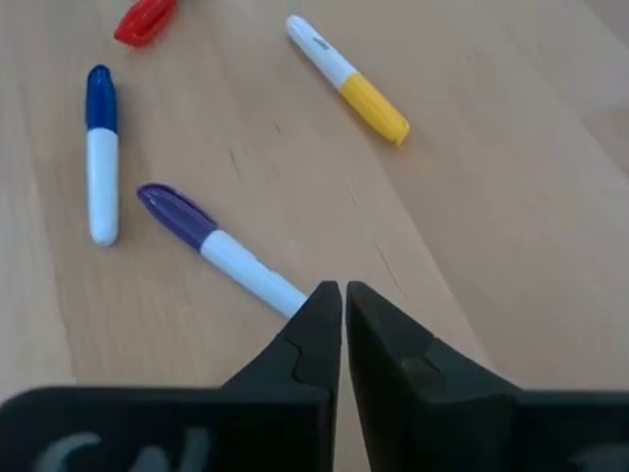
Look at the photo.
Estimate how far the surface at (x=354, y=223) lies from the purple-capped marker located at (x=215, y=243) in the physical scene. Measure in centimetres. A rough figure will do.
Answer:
6 centimetres
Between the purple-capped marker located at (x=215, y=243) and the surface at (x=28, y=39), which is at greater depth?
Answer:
The surface at (x=28, y=39)
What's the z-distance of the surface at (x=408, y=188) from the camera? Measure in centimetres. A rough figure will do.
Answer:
18 centimetres
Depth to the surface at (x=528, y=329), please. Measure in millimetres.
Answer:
159 millimetres
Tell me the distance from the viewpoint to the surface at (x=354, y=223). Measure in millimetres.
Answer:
175 millimetres
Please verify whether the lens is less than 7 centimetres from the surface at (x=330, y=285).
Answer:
No
